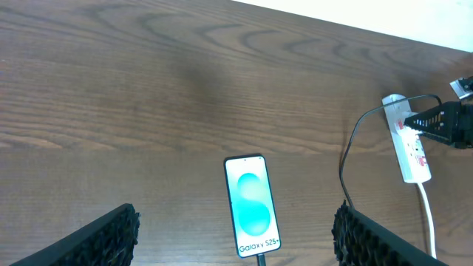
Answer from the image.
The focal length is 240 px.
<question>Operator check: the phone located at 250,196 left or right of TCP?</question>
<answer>right</answer>
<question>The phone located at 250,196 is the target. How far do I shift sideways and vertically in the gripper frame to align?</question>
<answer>2 cm to the right / 20 cm down</answer>
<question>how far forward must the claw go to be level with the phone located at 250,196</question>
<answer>24 cm</answer>
